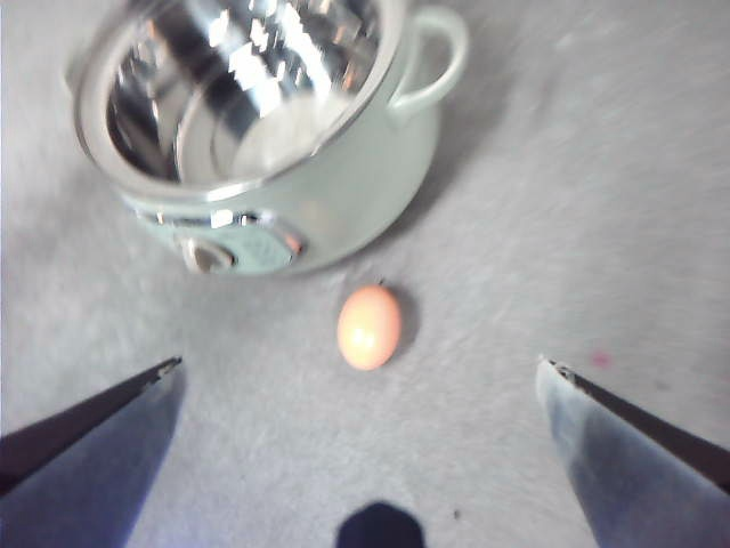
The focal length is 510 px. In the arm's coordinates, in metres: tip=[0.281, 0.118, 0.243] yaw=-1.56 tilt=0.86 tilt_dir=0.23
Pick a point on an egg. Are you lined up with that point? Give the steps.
Egg: at (368, 325)
Spot straight below the gripper: (456, 464)
Error right in the picture ≈ -0.048 m
Error up in the picture ≈ 0.083 m
Picture right, in the arm's axes = (cos(yaw), sin(yaw)) = (cos(-1.56), sin(-1.56)) = (0.011, -1.000)
Picture up, in the arm's axes = (-sin(yaw), cos(yaw)) = (1.000, 0.011)
Move = error right × picture right + error up × picture up = -0.048 × (0.011, -1.000) + 0.083 × (1.000, 0.011) = (0.082, 0.049) m
Target = tip + move = (0.281, 0.118) + (0.082, 0.049) = (0.363, 0.167) m
Distance to move = √(0.082² + 0.049²) = 0.096 m
Lined up (within 0.02 m)? 0.096 ≥ 0.02, so no
